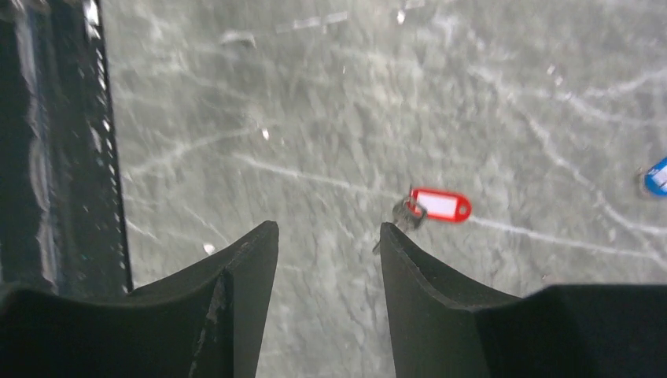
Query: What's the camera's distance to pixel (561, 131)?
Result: Pixel (561, 131) lies at roughly 258 millimetres from the camera.
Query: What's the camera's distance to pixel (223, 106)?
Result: Pixel (223, 106) lies at roughly 285 millimetres from the camera.
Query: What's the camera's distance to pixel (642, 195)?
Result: Pixel (642, 195) lies at roughly 251 millimetres from the camera.
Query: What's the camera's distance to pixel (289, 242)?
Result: Pixel (289, 242) lies at roughly 278 millimetres from the camera.
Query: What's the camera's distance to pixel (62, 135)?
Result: Pixel (62, 135) lies at roughly 296 millimetres from the camera.
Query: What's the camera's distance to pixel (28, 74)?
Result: Pixel (28, 74) lies at roughly 299 millimetres from the camera.
